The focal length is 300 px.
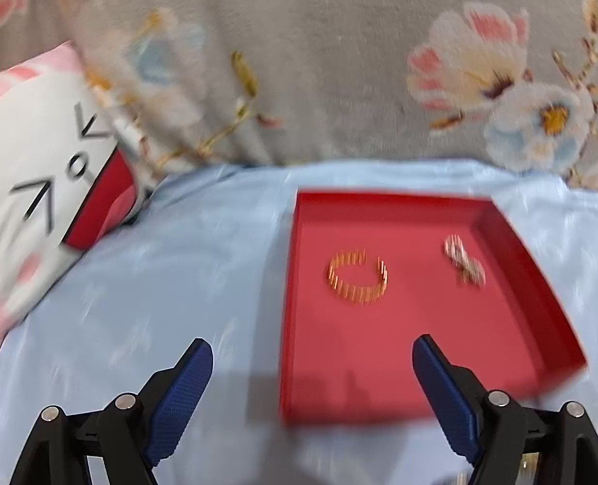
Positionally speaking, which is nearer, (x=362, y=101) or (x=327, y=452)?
(x=327, y=452)

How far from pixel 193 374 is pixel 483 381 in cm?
22.2

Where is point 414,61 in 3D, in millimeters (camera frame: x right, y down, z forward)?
(147, -238, 314)

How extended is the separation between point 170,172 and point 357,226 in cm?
32.3

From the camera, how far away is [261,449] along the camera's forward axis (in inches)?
6.47

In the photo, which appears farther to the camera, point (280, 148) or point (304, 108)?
point (280, 148)

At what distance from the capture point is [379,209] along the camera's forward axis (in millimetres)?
334

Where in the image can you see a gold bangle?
(357,277)

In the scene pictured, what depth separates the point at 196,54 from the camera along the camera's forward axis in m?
0.326

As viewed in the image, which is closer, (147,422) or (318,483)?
(147,422)

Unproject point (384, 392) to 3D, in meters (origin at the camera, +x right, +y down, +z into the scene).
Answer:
(0.063, 0.111, 0.195)

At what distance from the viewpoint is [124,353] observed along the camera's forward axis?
22.1 cm

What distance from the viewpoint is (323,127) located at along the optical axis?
0.408 metres

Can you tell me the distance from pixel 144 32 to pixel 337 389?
48.0 cm

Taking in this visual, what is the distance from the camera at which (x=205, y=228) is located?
1.110ft

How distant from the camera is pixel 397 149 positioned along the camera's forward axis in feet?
1.395

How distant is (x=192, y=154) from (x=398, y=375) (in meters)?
0.431

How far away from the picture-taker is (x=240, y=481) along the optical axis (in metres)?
0.145

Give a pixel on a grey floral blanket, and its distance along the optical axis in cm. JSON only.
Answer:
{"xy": [334, 64], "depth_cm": 33.4}

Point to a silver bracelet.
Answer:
[465,260]

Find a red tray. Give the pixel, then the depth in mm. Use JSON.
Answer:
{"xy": [528, 282], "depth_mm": 231}
